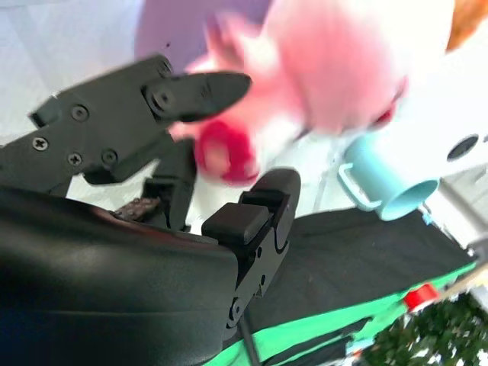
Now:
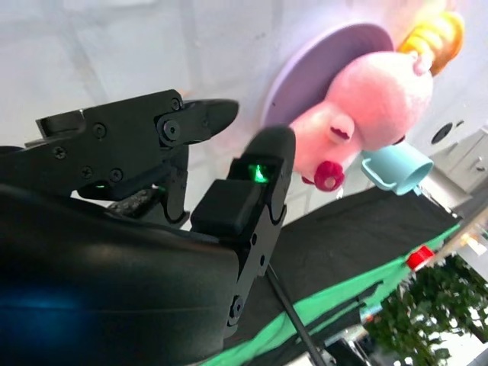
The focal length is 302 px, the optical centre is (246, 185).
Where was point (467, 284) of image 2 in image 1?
[479, 325]
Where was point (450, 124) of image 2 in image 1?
[475, 137]
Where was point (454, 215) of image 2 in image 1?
[470, 252]
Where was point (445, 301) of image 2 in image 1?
[452, 340]
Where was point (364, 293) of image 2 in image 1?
[347, 327]
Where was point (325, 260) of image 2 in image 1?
[302, 284]
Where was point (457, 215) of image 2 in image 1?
[473, 253]
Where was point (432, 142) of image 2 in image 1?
[449, 157]
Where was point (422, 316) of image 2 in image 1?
[424, 352]
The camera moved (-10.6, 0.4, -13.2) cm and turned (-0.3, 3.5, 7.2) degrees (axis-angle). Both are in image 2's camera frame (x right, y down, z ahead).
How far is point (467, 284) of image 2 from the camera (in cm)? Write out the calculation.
Match in image 1: (479, 325)
Lens distortion: small
With the camera's turn undone = (479, 325) rotated by (0.3, -3.5, -7.2) degrees = (465, 289)
Disparity in y = 289 - 284 = 5 px, too small to triangulate
Depth by eye ≈ 279.8 cm
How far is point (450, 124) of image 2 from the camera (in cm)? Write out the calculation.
Match in image 1: (475, 137)
Lens distortion: small
With the camera's turn undone = (475, 137) rotated by (0.3, -3.5, -7.2) degrees = (440, 111)
Disparity in y = 111 - 124 = -13 px
Pixels from centre = 111 - 185 = -74 px
Depth = (focal length · move down - pixels from centre · move ahead) / disparity = (302 · 0.4 - (-74) · (-13.2)) / (-13) = (120.8 - 976.8) / (-13) = -856 / (-13) = 65.8 cm
